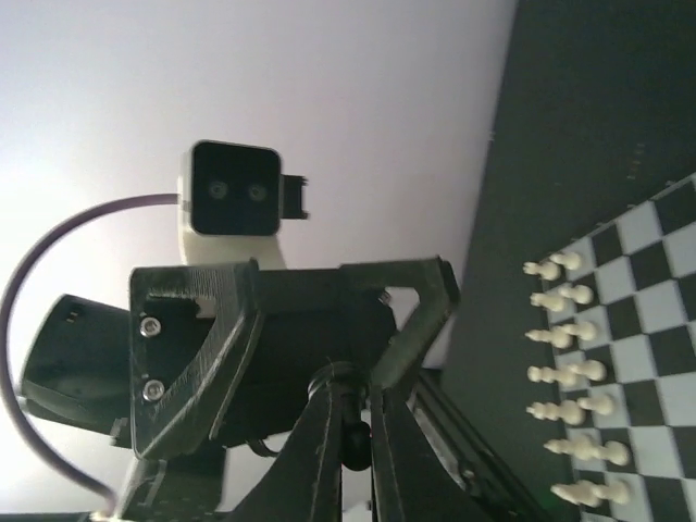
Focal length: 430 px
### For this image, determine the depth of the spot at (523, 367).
I'd say 45.2 cm.

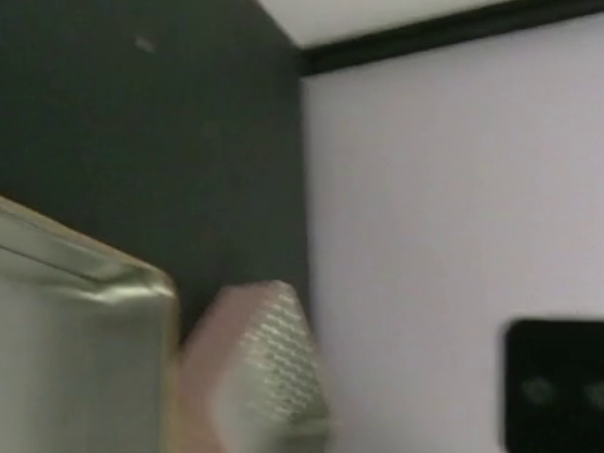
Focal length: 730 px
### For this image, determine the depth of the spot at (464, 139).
I'd say 83.7 cm.

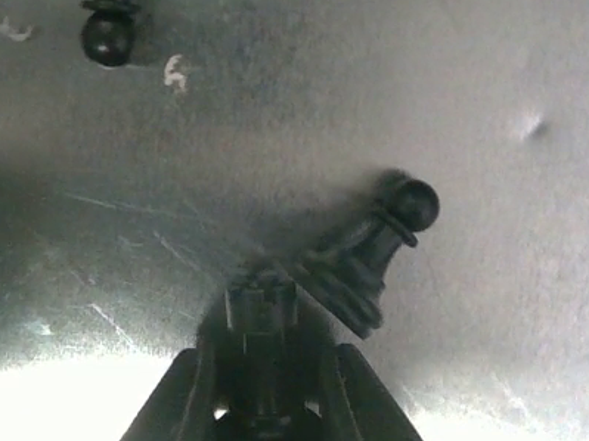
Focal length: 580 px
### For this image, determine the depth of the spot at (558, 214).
I'd say 9.7 cm.

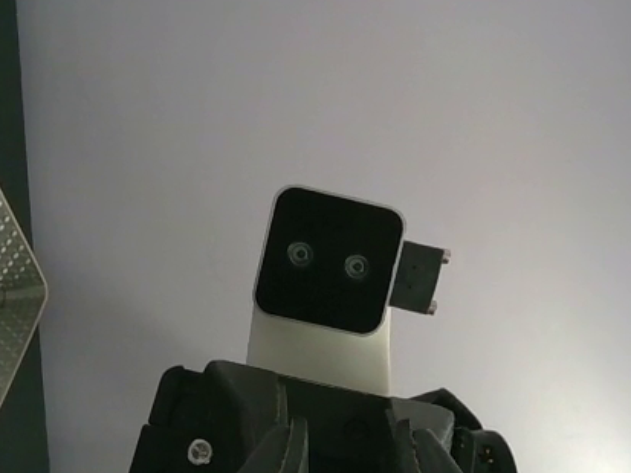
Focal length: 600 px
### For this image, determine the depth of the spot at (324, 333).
I'd say 19.0 cm.

